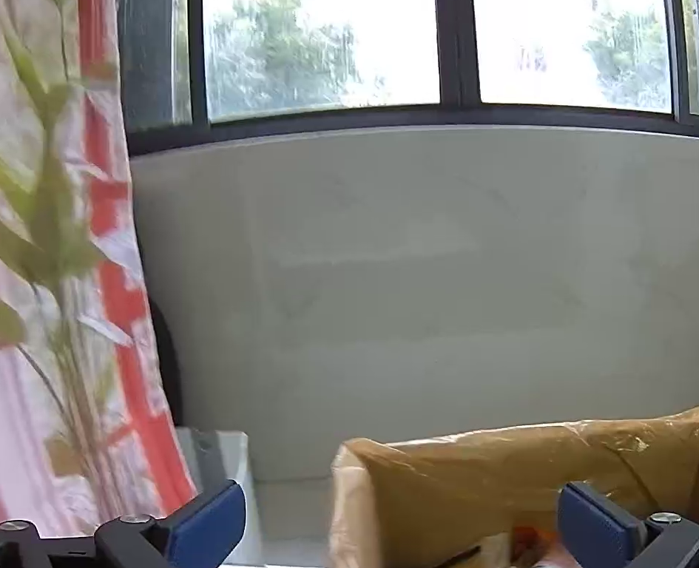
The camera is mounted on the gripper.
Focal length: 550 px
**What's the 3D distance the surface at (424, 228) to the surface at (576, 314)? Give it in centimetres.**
That's roughly 51 cm.

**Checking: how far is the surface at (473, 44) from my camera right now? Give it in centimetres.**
The camera is 148 cm from the surface at (473, 44).

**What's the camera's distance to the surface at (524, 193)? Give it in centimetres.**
It's about 143 cm away.

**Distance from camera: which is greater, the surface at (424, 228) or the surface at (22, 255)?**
The surface at (424, 228) is further away.

